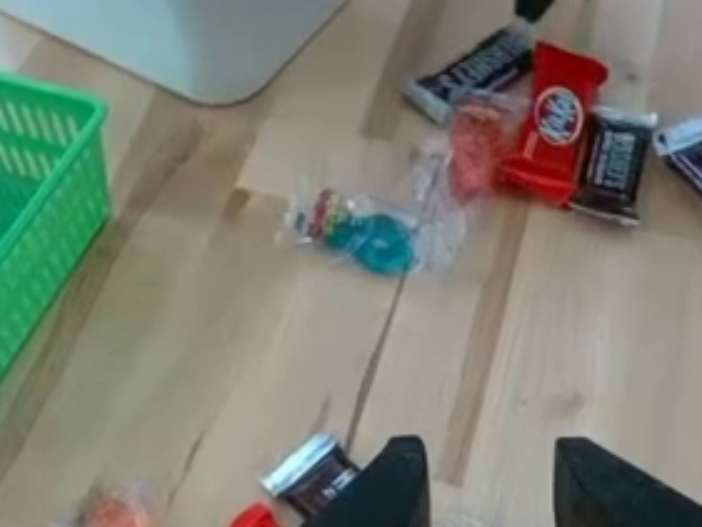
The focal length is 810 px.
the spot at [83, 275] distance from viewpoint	35.0 cm
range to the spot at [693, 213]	35.3 cm
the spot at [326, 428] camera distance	30.5 cm
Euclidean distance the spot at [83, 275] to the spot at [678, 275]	25.1 cm
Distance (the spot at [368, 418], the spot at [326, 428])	1.6 cm
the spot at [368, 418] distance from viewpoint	30.6 cm
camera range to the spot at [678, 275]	33.5 cm
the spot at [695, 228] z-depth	34.8 cm
